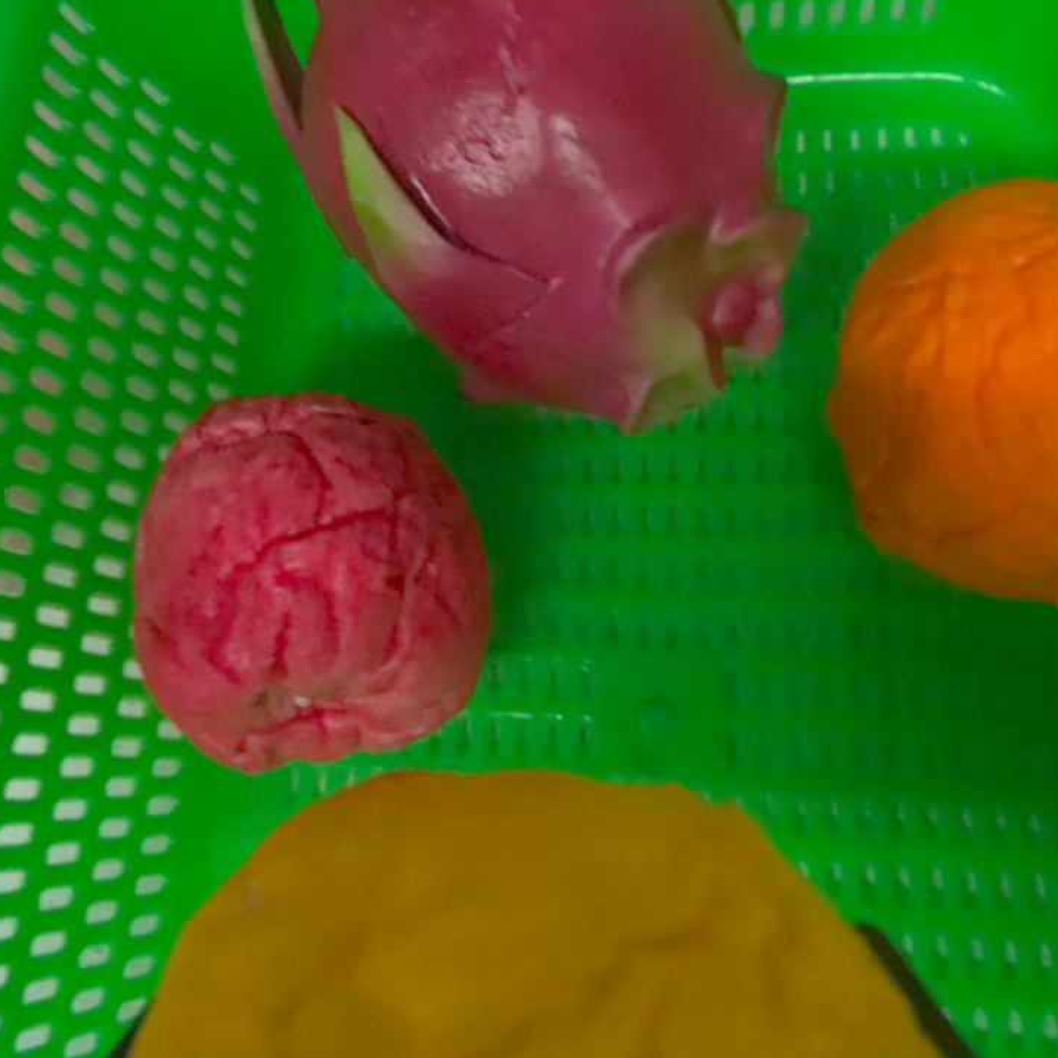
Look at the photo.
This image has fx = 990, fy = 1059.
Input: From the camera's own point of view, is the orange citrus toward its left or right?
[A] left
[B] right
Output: [B] right
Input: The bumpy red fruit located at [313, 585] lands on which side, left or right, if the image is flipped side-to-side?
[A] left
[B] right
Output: [B] right
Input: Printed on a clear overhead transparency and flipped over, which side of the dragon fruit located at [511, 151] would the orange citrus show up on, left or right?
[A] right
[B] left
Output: [B] left
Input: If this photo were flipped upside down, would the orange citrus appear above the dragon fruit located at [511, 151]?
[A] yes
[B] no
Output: [A] yes
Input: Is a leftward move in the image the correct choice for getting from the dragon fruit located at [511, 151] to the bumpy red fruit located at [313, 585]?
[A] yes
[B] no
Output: [A] yes
